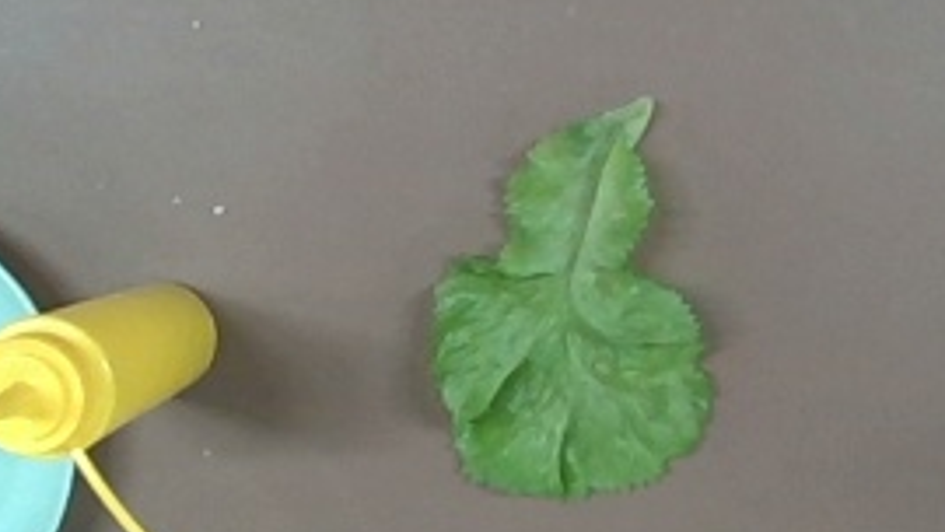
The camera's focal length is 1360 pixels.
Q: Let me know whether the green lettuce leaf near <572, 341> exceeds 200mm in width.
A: no
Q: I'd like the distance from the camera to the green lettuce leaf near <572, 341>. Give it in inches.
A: 22.2in
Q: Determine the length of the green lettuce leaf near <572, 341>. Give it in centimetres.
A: 14.3cm
